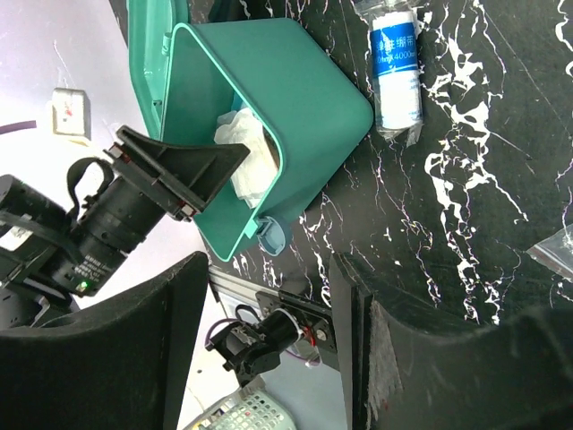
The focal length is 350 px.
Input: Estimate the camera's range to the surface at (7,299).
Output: Estimated at 27.9 centimetres.
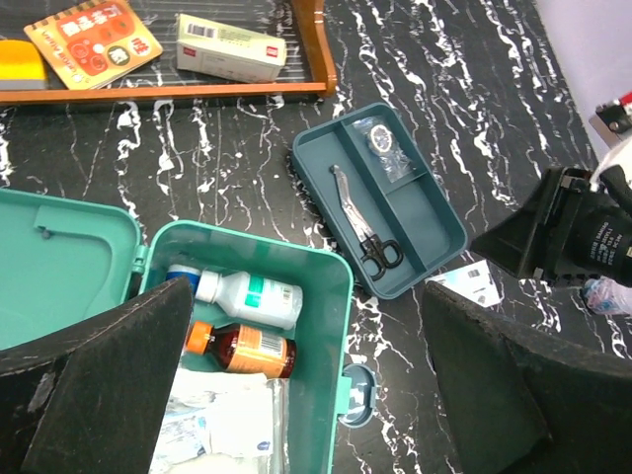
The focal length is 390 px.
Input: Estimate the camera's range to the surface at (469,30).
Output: Estimated at 61.6 centimetres.
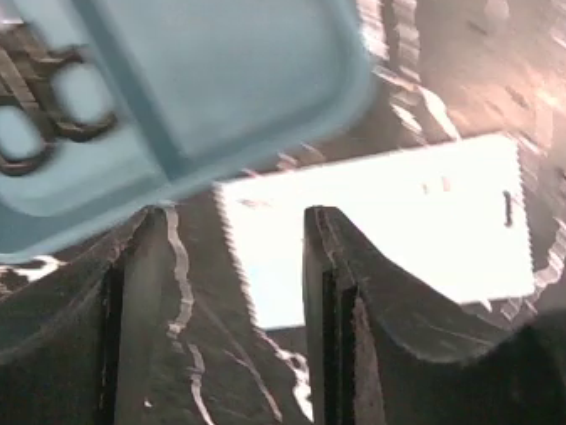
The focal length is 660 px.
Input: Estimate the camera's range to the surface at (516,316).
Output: Estimated at 24.7 centimetres.
